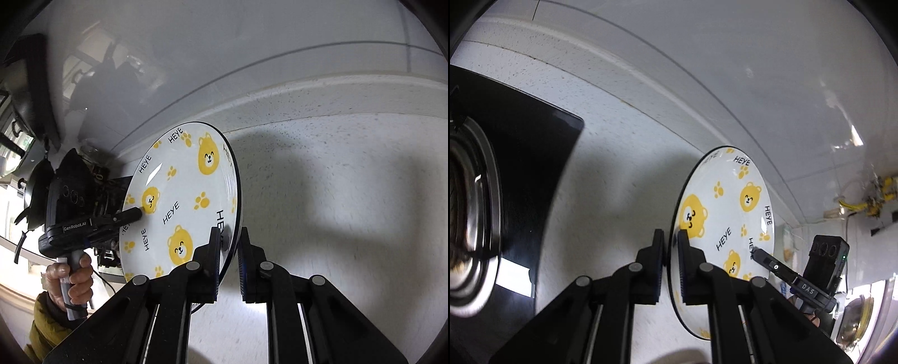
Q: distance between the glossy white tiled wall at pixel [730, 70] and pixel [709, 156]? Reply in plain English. Estimated: 11.6cm.
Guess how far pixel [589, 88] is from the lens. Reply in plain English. 17.9cm.
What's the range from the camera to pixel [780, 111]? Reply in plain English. It's about 19.1cm away.
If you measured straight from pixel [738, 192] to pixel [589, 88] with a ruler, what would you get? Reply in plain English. It comes to 22.7cm.
